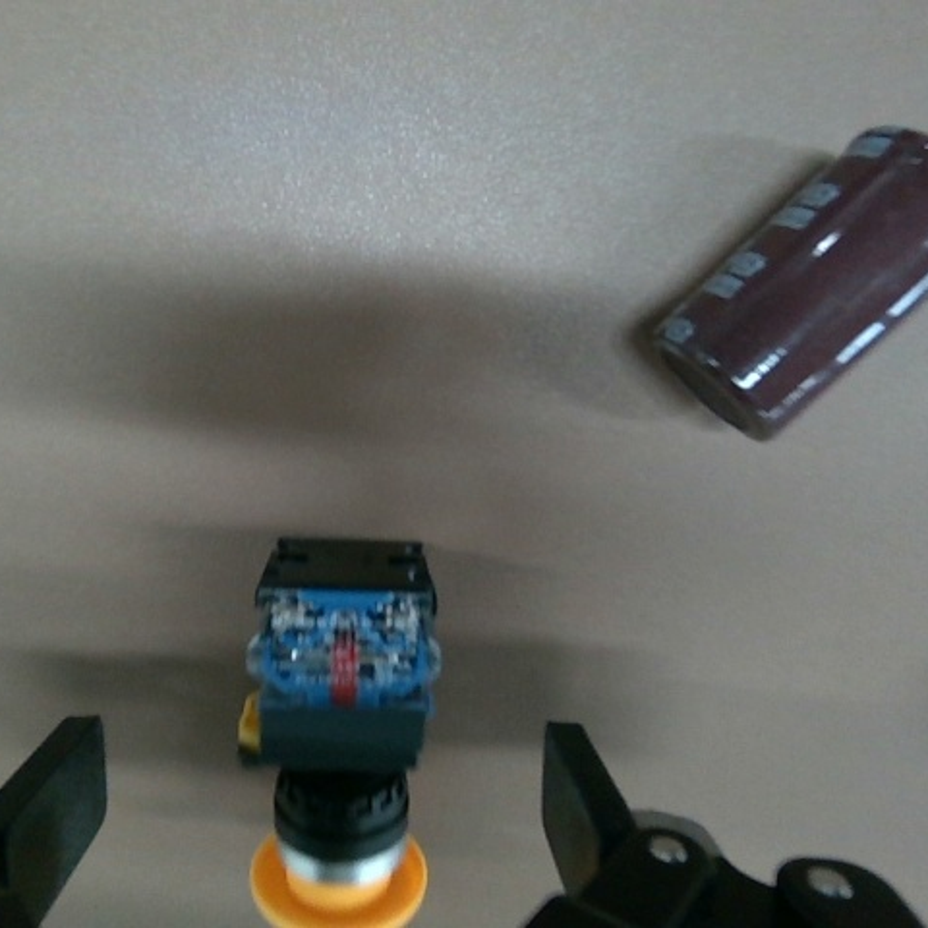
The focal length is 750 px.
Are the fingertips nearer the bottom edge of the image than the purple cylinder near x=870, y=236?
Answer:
yes
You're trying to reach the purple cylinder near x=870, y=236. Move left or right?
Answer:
right
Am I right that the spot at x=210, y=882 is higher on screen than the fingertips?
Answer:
no
